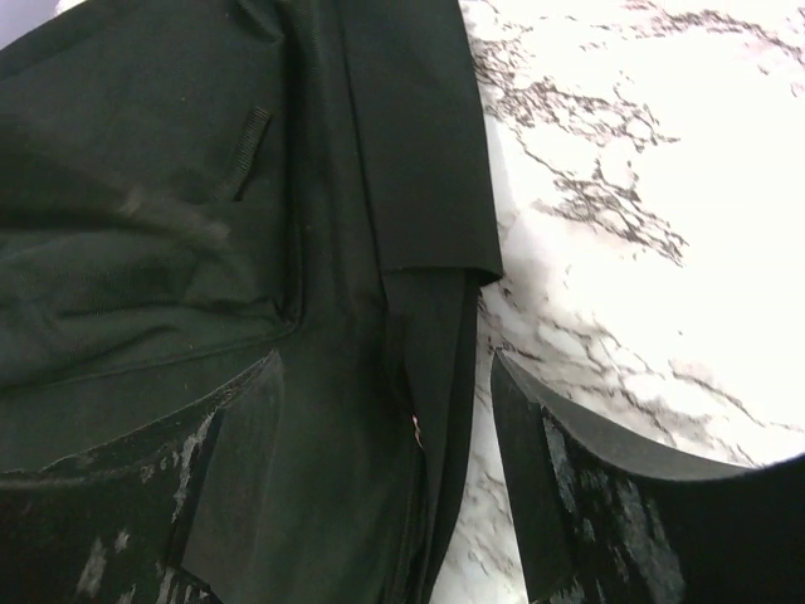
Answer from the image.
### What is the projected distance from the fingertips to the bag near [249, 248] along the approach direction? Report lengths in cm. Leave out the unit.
6.1

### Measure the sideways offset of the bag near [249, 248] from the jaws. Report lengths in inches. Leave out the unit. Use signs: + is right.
-2.2

